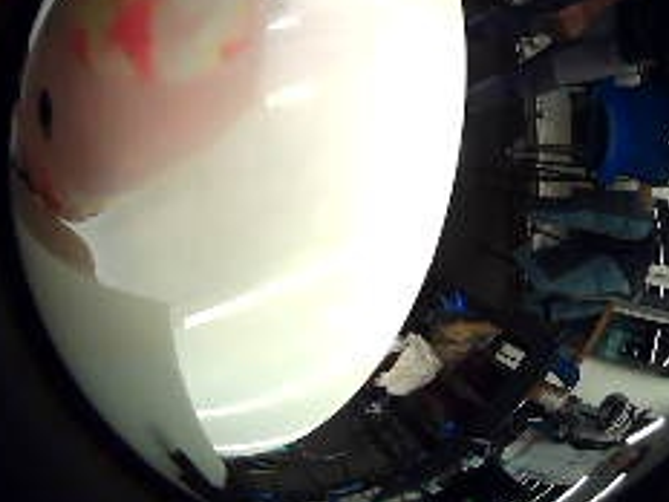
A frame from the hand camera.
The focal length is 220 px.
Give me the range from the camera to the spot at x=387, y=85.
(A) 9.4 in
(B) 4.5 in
(B) 4.5 in
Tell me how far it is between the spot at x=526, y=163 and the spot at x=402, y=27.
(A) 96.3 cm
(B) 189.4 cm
(B) 189.4 cm
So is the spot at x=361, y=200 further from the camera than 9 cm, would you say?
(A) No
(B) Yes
(B) Yes
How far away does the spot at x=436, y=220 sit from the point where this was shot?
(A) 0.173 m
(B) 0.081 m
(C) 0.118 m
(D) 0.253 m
(A) 0.173 m
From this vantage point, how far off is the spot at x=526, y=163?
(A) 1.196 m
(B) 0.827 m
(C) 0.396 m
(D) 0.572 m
(A) 1.196 m
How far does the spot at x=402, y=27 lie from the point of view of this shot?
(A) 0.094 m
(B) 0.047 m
(A) 0.094 m
